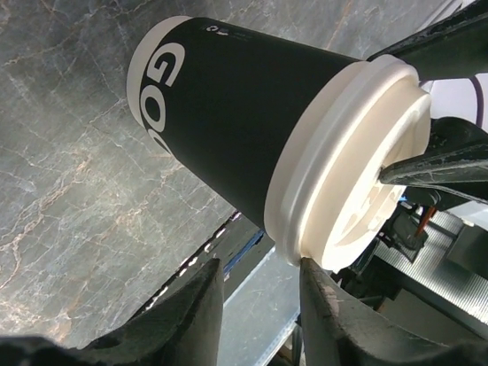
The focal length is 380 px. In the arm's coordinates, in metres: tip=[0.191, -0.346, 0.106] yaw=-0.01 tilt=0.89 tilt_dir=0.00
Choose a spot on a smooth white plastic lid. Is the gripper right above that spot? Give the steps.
Smooth white plastic lid: pixel (361, 130)
Going straight down, the gripper lands at: (105, 157)
Offset right in the image ≈ 0.033 m
Offset up in the image ≈ 0.050 m
Image right, in the arm's axes = (cos(yaw), sin(yaw)) = (cos(-0.01), sin(-0.01)) = (1.000, -0.010)
Image up, in the arm's axes = (-sin(yaw), cos(yaw)) = (0.010, 1.000)
Move = offset right · image right + offset up · image up = 0.033 · (1.000, -0.010) + 0.050 · (0.010, 1.000) = (0.034, 0.050) m
Goal = tip + move = (0.191, -0.346) + (0.034, 0.050) = (0.225, -0.296) m
Distance to move = √(0.034² + 0.050²) = 0.060 m
Lined up (within 0.02 m)? 0.060 ≥ 0.02, so no
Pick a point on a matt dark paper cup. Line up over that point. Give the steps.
Matt dark paper cup: pixel (282, 117)
Going straight down, the gripper lands at: (105, 157)
Offset right in the image ≈ 0.025 m
Offset up in the image ≈ 0.049 m
Image right, in the arm's axes = (cos(yaw), sin(yaw)) = (cos(-0.01), sin(-0.01)) = (1.000, -0.010)
Image up, in the arm's axes = (-sin(yaw), cos(yaw)) = (0.010, 1.000)
Move = offset right · image right + offset up · image up = 0.025 · (1.000, -0.010) + 0.049 · (0.010, 1.000) = (0.025, 0.049) m
Goal = tip + move = (0.191, -0.346) + (0.025, 0.049) = (0.216, -0.297) m
Distance to move = √(0.025² + 0.049²) = 0.055 m
Lined up to begin with (within 0.02 m)? 0.055 ≥ 0.02, so no
